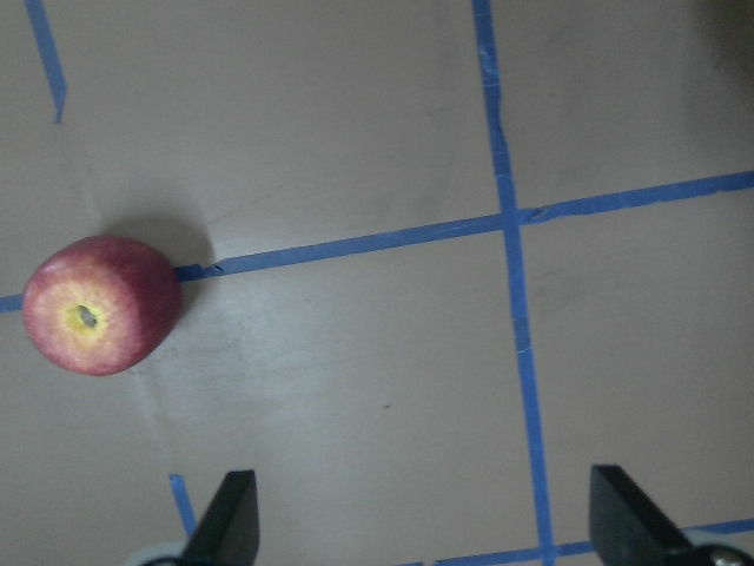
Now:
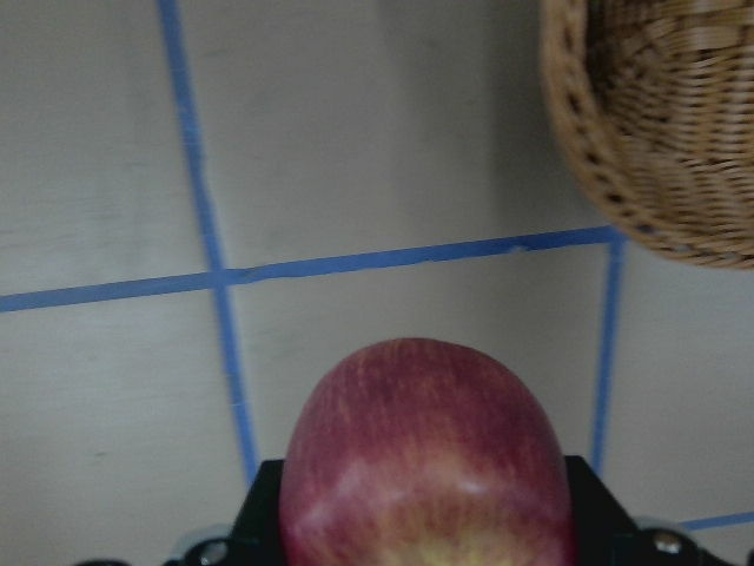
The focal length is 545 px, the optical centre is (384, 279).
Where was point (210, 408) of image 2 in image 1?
[492, 356]
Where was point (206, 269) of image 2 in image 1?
[499, 210]
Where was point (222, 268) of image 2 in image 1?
[514, 208]
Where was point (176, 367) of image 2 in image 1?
[463, 313]
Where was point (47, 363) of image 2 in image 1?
[343, 314]
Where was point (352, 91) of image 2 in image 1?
[650, 21]
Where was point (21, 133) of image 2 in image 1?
[342, 89]
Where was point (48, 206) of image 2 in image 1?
[359, 157]
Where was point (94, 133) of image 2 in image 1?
[407, 83]
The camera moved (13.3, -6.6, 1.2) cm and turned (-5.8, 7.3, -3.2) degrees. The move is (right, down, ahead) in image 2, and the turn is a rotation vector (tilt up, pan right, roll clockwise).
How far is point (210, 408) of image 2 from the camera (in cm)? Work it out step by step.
In image 1: (492, 356)
Lens distortion: small
With the camera's turn undone = (492, 356) rotated by (5.8, -7.3, 3.2) degrees = (418, 303)
Disparity in x = 418 − 210 = 208 px
Pixels from centre = 418 − 384 = 34 px
Depth = (focal length × move right − pixels from centre × move ahead) ÷ disparity = (545 × 13.3 − 34 × 1.2) ÷ 208 = (7248.5 − 40.8) ÷ 208 = 7207.7 ÷ 208 = 34.7 cm
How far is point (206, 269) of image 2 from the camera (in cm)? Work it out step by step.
In image 1: (499, 210)
Lens distortion: small
With the camera's turn undone = (499, 210) rotated by (5.8, -7.3, 3.2) degrees = (435, 159)
Disparity in x = 435 − 206 = 229 px
Pixels from centre = 435 − 384 = 51 px
Depth = (focal length × move right − pixels from centre × move ahead) ÷ disparity = (545 × 13.3 − 51 × 1.2) ÷ 229 = (7248.5 − 61.2) ÷ 229 = 7187.3 ÷ 229 = 31.4 cm
